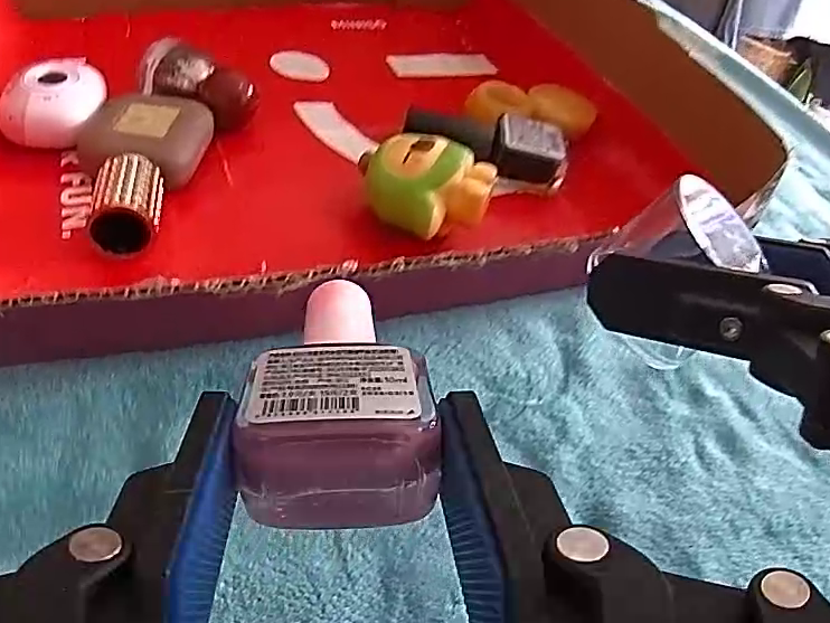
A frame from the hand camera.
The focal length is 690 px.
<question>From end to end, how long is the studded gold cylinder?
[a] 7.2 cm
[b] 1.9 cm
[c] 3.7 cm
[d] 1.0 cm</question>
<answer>[c] 3.7 cm</answer>
